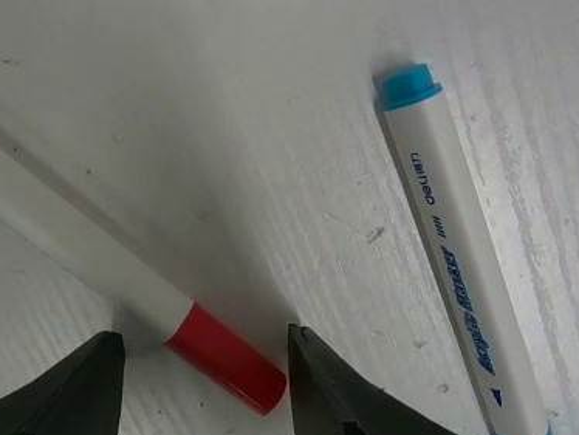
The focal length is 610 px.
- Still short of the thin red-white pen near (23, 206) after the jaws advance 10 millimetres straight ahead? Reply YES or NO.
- YES.
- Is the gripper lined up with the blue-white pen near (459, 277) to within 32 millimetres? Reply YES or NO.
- NO.
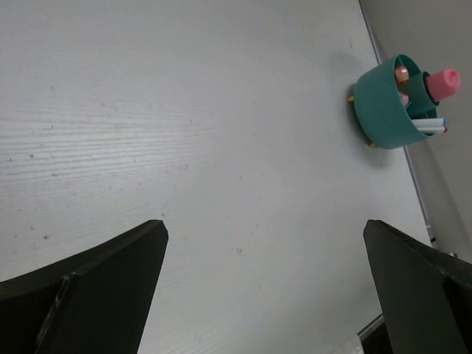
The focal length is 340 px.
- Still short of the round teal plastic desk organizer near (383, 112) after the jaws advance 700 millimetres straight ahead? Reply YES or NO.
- NO.
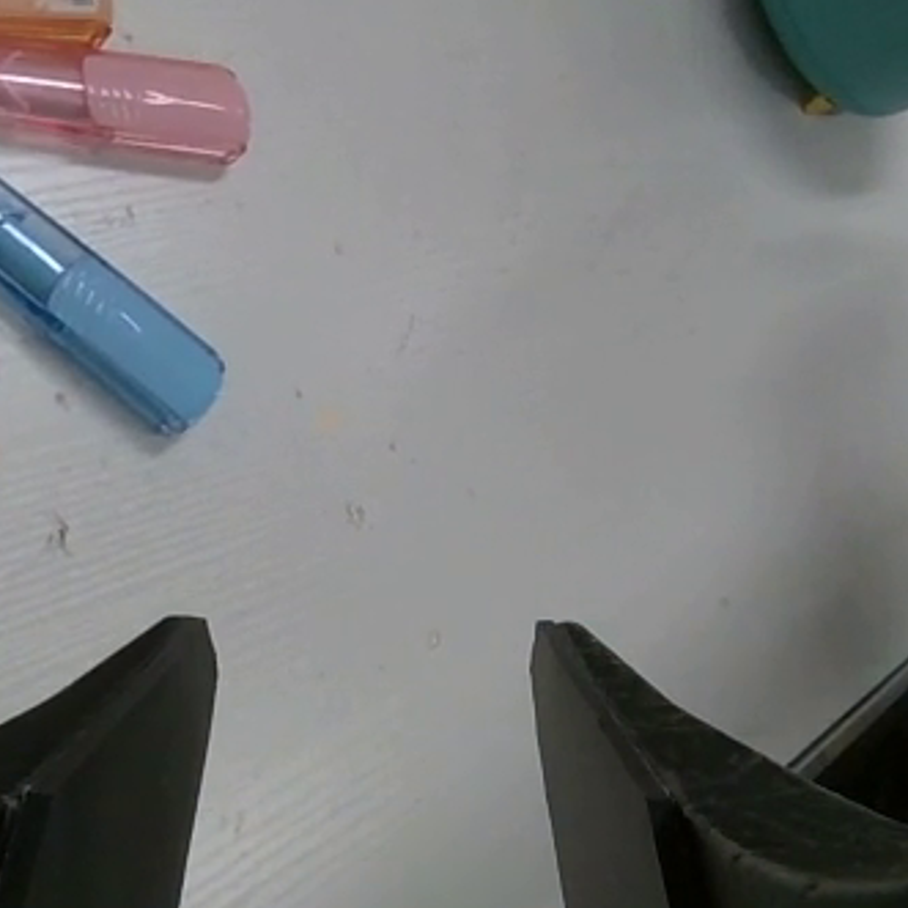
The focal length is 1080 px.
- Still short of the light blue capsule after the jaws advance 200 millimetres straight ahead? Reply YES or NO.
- NO.
